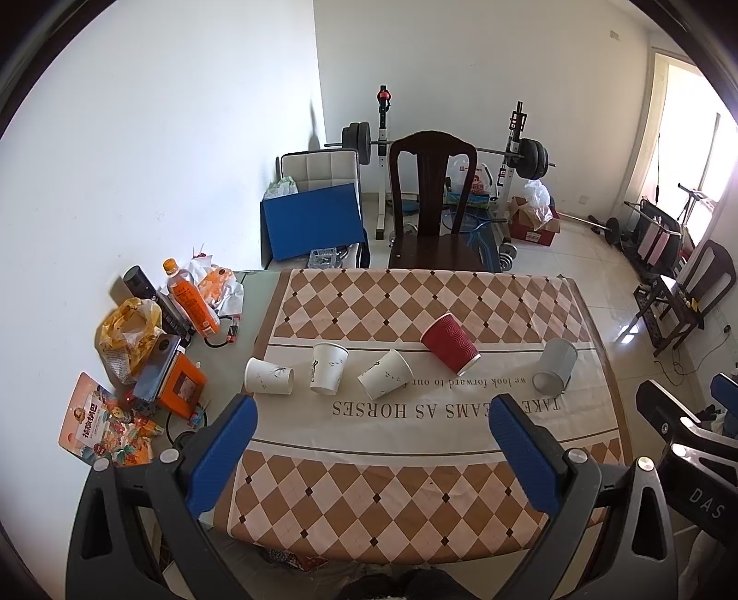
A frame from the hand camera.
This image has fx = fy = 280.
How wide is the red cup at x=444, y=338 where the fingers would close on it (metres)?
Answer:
About 0.077 m across.
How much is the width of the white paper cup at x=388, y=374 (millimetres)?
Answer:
About 62 mm across.
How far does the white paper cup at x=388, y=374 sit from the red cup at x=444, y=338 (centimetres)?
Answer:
approx 13.8 cm
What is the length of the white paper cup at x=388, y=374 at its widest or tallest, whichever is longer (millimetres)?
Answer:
Roughly 93 mm.
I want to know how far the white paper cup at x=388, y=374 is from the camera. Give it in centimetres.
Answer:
The white paper cup at x=388, y=374 sits about 52.9 cm away.
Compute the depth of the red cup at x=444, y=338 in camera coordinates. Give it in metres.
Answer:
It's 0.564 m away.
